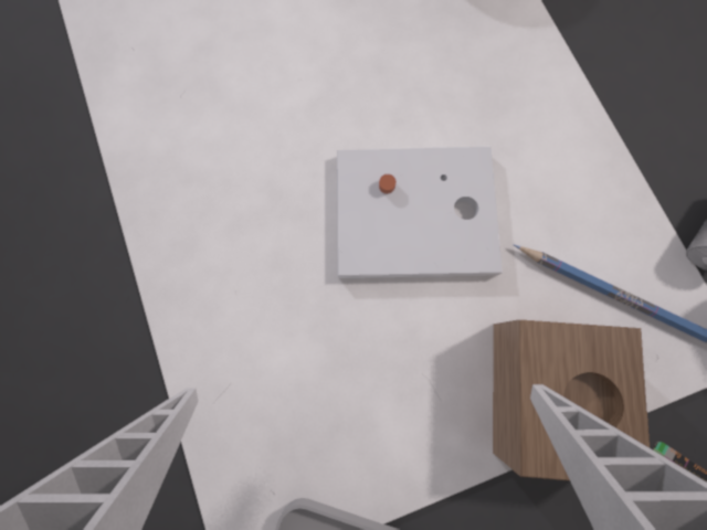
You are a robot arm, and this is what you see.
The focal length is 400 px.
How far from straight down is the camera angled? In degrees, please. 12
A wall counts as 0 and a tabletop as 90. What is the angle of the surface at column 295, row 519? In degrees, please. 90
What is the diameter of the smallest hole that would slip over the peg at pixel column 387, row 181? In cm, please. 1.0
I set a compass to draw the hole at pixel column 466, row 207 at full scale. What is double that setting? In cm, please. 1.5
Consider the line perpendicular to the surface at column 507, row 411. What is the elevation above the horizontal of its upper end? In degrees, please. 0
